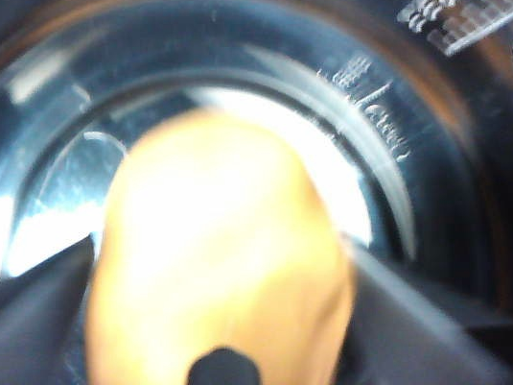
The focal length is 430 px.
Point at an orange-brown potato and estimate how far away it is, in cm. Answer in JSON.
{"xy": [222, 254], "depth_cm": 8.4}
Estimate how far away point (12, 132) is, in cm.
15.5
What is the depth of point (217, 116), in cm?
9.9
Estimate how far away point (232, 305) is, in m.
0.081
